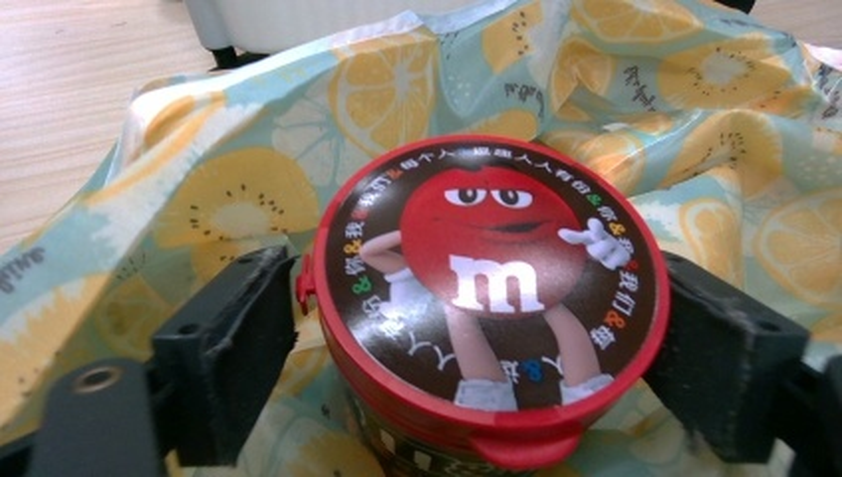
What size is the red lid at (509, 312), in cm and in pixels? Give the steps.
True span ≈ 5.9 cm
Opposite edges: (350, 179), (614, 399)
Span in the image = √((614 - 350)² + (399 - 179)²) = 344 px
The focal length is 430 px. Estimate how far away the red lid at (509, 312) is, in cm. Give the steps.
Depth = focal length × true span / span in the image = 430 × 5.9 / 344 = 7.4 cm
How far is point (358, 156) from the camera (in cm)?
13.8
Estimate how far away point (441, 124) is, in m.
0.150
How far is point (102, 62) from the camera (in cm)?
24.3
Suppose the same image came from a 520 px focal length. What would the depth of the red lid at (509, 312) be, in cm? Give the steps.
Depth = focal length × true span / span in the image = 520 × 5.9 / 344 = 8.9 cm
